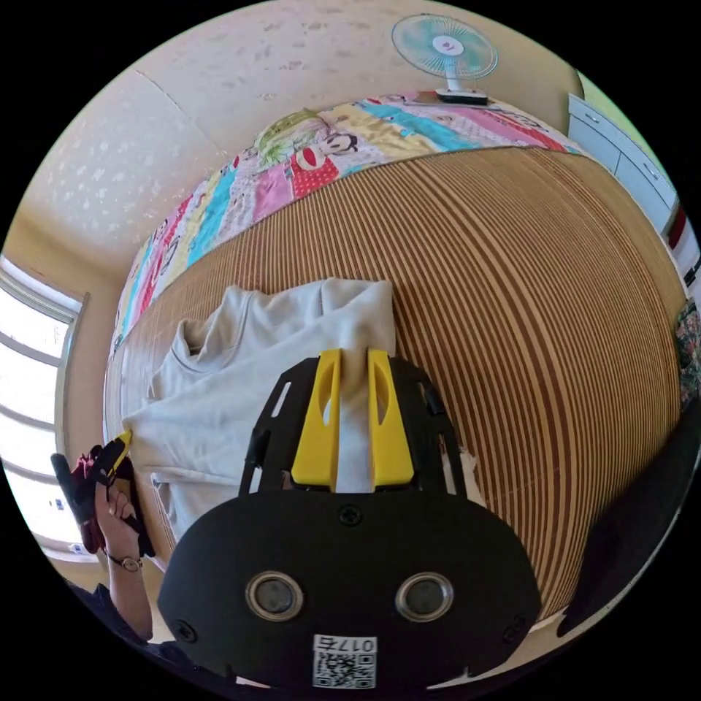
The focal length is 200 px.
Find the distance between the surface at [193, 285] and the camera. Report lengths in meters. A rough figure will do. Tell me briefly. The estimated depth of the surface at [193, 285] from the camera is 0.41 m.
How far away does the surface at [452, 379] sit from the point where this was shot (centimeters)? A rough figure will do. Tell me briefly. From the viewpoint of this photo, the surface at [452, 379] is 18 cm away.
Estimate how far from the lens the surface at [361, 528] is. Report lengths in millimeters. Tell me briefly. From where the picture was taken, the surface at [361, 528] is about 42 mm away.
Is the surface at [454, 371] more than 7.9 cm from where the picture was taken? Yep.
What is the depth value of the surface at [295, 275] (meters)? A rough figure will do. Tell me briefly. The estimated depth of the surface at [295, 275] from the camera is 0.29 m.
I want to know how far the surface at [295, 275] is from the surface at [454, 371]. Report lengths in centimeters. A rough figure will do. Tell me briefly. The surface at [454, 371] lies at a distance from the surface at [295, 275] of about 26 cm.
